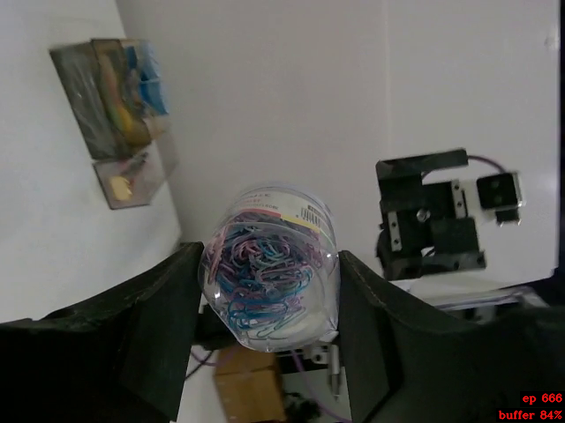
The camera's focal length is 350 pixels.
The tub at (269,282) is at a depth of 5 inches.
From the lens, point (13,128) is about 15 inches away.
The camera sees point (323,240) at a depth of 5 inches.
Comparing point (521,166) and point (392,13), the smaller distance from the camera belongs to point (392,13).
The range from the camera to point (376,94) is 31 inches.
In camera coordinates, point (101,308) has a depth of 3 inches.
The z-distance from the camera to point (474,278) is 38 inches.
